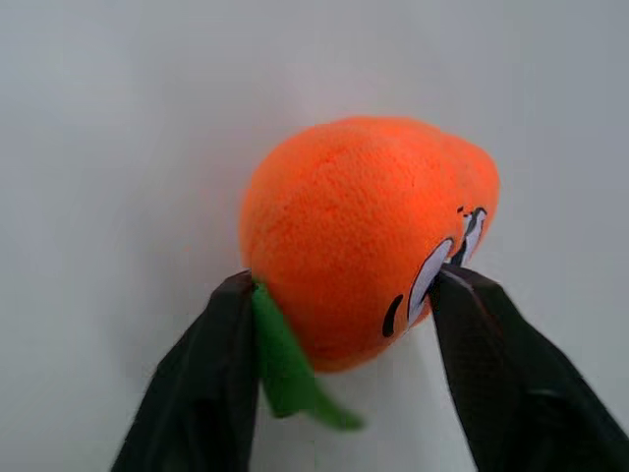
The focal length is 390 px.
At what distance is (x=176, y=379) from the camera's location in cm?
6.5

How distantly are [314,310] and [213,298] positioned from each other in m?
0.021

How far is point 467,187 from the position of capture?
3.81 inches

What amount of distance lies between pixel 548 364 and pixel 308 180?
5.6 centimetres

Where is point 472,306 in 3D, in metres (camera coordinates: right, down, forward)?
(0.033, 0.014, 0.076)

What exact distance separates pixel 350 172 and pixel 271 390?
0.051 metres

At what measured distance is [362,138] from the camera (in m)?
0.082

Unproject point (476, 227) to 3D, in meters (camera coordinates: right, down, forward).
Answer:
(0.049, -0.003, 0.110)

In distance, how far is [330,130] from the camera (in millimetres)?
88

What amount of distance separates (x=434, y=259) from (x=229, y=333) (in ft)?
0.162

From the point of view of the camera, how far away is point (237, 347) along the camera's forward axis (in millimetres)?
68

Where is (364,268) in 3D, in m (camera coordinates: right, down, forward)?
(0.011, 0.007, 0.078)

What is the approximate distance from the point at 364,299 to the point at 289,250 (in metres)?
0.019

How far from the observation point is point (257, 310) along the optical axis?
80mm

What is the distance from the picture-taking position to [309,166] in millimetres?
81

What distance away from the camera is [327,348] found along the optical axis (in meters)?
0.085

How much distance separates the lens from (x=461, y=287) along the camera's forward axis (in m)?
0.081
